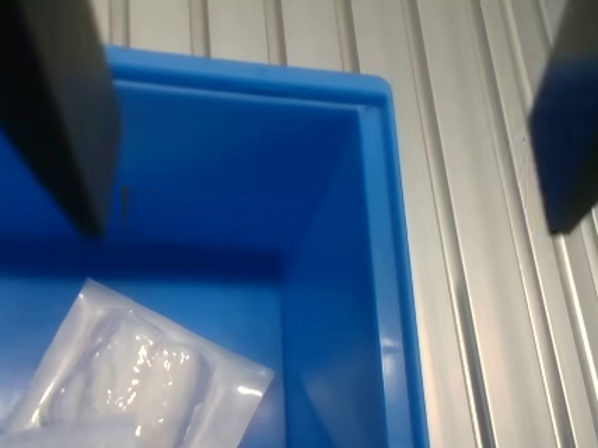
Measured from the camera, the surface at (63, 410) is 32 centimetres away.
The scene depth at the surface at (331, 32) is 46 centimetres.
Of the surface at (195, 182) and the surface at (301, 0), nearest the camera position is the surface at (195, 182).
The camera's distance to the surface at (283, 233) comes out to 37 centimetres.
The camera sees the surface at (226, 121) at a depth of 29 centimetres.
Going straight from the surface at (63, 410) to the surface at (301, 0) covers 26 centimetres.
